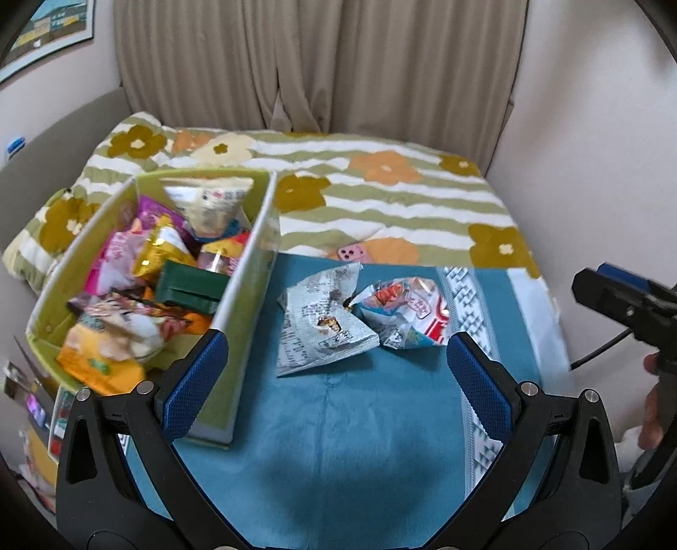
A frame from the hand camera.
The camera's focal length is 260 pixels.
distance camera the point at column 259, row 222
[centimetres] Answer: 24.2 centimetres.
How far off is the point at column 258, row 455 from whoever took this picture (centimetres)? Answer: 20.0 centimetres.
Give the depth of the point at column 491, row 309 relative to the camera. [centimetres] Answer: 34.6 centimetres.
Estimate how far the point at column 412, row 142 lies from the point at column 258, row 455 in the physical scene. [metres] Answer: 1.432 metres.
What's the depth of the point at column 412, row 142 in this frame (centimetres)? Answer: 126.6 centimetres.
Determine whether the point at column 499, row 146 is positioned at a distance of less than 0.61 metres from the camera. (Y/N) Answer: N.
